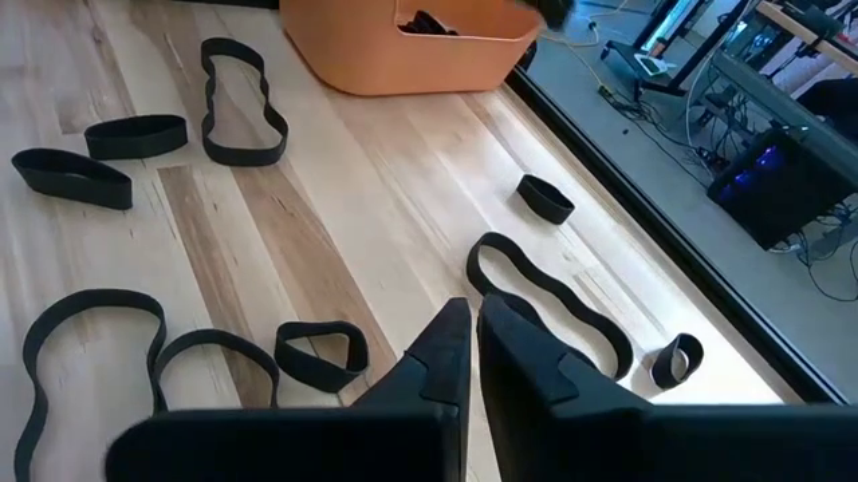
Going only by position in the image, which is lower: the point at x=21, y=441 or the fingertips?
The point at x=21, y=441 is lower in the image.
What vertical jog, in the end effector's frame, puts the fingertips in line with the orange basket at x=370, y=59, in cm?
The gripper should go 7.1 cm up.
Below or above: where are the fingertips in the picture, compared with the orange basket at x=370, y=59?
The fingertips appear below the orange basket at x=370, y=59 in the picture.
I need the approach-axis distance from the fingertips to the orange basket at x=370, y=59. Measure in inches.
About 12.4 in along the axis.
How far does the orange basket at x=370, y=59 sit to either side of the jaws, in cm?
6.9 cm left, more or less.
